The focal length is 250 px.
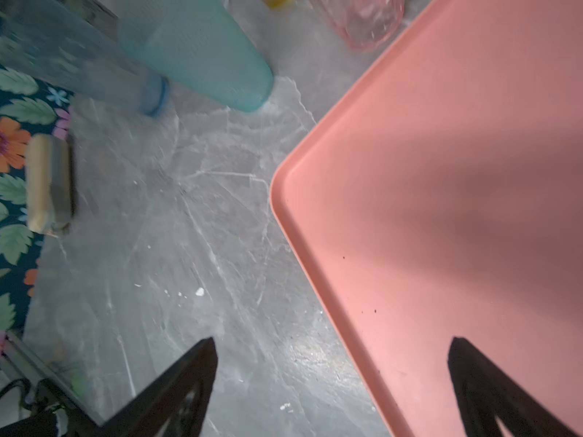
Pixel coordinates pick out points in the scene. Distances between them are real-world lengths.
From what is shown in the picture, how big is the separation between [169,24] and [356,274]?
0.219 metres

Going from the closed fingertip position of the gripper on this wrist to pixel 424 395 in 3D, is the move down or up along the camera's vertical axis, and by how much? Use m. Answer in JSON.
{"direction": "down", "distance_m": 0.068}

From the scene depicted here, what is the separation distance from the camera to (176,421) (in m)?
0.087

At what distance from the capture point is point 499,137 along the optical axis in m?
0.150

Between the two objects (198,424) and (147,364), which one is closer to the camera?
(198,424)

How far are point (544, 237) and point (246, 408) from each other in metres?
0.281

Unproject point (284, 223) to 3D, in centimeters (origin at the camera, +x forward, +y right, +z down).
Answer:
(23.9, -0.4, 0.4)

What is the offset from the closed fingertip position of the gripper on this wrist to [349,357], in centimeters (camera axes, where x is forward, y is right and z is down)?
(10.3, 3.3, 5.7)

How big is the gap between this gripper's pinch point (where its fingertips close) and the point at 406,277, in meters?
0.108

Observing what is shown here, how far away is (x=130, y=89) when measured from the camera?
36.0 cm

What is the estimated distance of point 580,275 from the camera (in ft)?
0.395

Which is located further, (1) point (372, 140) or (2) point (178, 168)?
(2) point (178, 168)

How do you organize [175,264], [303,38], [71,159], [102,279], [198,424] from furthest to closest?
[71,159], [102,279], [175,264], [303,38], [198,424]

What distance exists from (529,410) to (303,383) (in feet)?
0.627

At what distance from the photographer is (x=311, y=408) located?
21.2 cm

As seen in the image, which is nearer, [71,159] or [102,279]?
[102,279]

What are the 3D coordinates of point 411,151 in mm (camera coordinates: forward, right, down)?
(183, 96, -50)

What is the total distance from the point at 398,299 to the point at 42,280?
671 millimetres

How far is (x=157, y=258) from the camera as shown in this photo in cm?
36.0

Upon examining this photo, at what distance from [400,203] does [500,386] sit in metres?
0.134

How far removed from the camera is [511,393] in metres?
0.060

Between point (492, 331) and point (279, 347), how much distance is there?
172 millimetres

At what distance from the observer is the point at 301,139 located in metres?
0.248

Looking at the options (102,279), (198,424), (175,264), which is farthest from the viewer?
(102,279)

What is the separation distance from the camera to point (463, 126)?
0.164m

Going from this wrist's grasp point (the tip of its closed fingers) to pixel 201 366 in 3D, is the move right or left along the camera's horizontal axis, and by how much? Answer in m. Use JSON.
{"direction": "left", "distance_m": 0.044}

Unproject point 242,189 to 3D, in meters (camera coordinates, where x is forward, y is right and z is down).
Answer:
(0.285, -0.052, -0.031)
